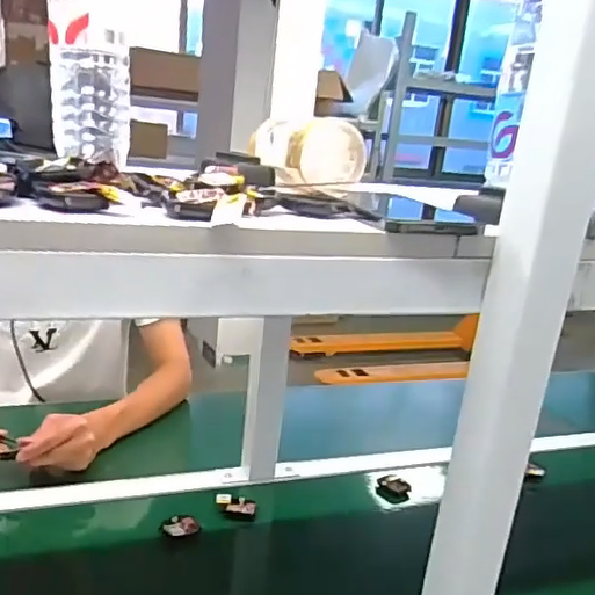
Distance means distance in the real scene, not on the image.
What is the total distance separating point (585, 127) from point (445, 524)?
0.30 meters

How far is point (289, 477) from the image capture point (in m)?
0.93

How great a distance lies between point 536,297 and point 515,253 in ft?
0.11

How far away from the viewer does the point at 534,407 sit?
0.48 m

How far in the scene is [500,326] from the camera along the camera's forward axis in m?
0.47

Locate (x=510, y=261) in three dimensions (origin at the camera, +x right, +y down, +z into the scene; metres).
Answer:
(0.141, -0.022, 0.461)

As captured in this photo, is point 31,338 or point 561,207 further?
point 31,338

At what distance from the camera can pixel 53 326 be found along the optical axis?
1.08 metres

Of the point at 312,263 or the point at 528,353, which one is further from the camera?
the point at 528,353

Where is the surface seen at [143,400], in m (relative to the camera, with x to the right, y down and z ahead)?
(-0.239, 0.161, 1.014)

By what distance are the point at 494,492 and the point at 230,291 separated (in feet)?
0.81

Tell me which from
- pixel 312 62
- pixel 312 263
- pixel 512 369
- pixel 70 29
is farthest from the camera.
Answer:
pixel 312 62

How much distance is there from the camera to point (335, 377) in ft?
8.97

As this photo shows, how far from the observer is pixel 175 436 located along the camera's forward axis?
3.445 ft

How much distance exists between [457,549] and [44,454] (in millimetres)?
546

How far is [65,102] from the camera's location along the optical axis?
0.63 meters

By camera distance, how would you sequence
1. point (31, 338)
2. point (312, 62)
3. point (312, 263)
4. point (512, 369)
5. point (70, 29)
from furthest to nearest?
point (31, 338) > point (312, 62) > point (70, 29) > point (512, 369) > point (312, 263)

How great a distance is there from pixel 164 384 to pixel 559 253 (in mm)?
737

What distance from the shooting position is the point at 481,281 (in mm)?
485

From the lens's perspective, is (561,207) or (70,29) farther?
(70,29)

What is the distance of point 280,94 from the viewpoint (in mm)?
813

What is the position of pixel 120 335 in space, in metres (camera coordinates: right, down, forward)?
(-0.309, 0.069, 1.155)

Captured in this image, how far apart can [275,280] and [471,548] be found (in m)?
0.26
